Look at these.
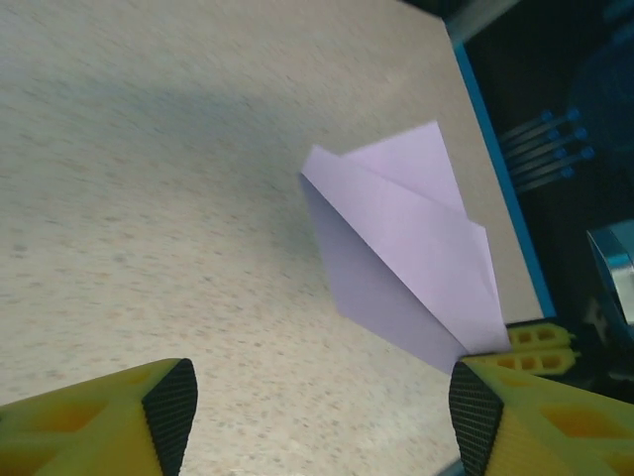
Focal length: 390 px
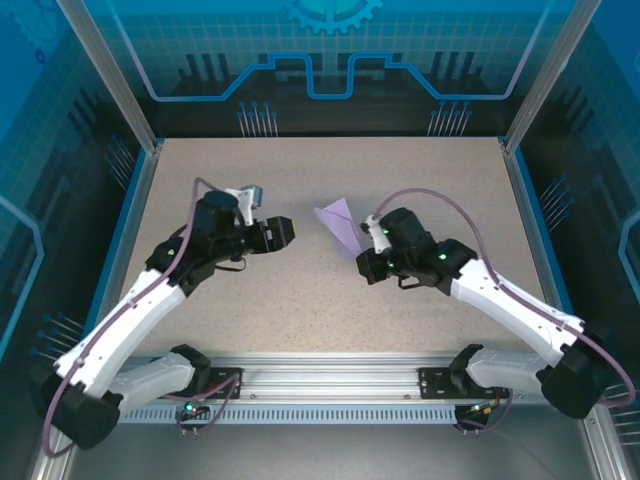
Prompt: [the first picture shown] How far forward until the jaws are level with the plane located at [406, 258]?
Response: 119 mm

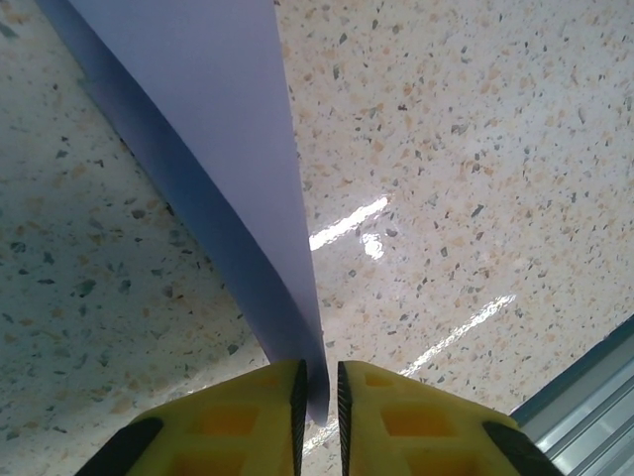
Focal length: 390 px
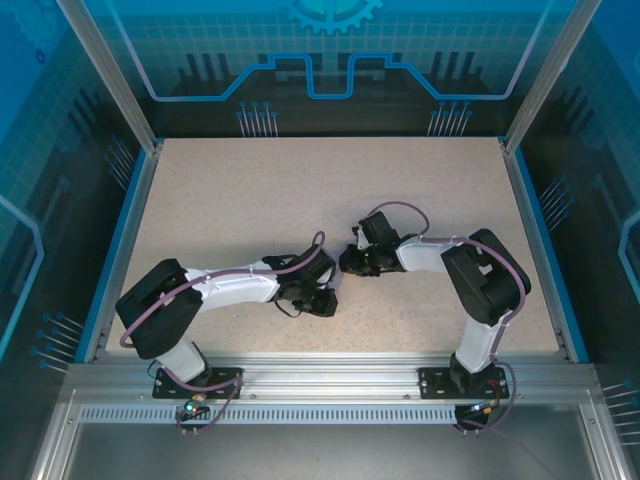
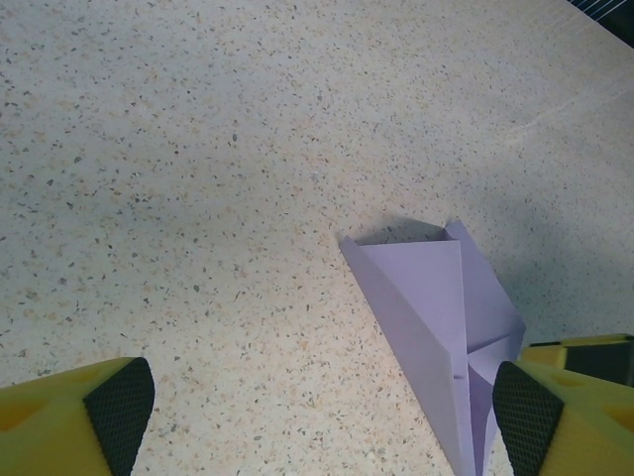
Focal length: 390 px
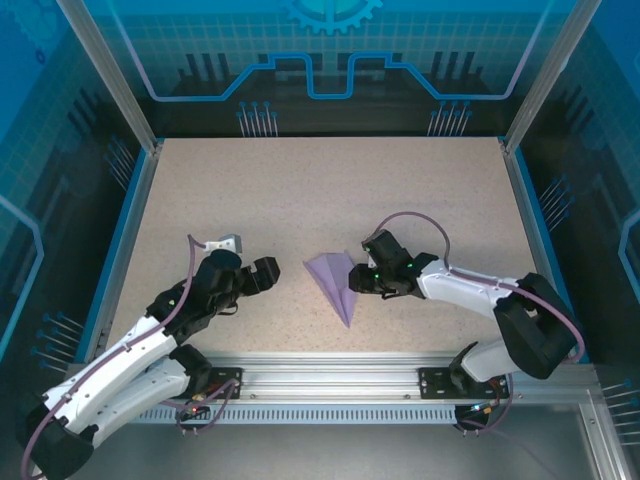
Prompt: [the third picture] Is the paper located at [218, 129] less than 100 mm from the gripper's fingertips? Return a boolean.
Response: true

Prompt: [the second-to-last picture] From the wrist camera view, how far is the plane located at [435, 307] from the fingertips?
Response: 212 mm

